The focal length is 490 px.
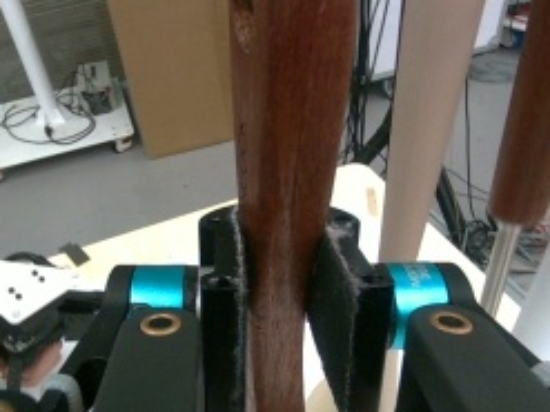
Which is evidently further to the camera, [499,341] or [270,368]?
[270,368]

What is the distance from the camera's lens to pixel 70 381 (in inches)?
2.55

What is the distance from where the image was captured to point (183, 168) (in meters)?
1.92

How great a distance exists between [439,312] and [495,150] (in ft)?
6.60

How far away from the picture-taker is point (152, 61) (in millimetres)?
1767

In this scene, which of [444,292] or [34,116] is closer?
[444,292]

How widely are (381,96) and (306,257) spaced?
7.583 feet

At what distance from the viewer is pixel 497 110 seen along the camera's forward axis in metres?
2.13

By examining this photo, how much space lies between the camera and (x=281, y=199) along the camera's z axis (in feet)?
0.28

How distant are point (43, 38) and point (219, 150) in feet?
3.43

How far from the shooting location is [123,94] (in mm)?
2253

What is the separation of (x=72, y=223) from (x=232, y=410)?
176.2 cm

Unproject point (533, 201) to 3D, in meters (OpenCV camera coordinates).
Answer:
(0.080, -0.001, 0.159)

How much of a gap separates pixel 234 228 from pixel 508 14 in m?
2.83

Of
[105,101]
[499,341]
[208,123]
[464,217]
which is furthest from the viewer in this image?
[105,101]

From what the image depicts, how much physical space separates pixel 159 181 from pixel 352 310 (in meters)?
1.84

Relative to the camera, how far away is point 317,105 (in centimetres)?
8.0

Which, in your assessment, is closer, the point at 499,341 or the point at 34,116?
the point at 499,341

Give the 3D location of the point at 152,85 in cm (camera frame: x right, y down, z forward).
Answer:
(-46.8, -45.6, 182.1)

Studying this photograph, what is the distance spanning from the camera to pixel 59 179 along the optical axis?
75.31 inches

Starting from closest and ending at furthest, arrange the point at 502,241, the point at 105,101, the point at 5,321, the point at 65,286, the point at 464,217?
the point at 502,241
the point at 5,321
the point at 65,286
the point at 464,217
the point at 105,101

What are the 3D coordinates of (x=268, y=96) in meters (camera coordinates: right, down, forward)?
(-0.001, -0.017, 0.078)

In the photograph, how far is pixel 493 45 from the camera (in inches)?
100.10
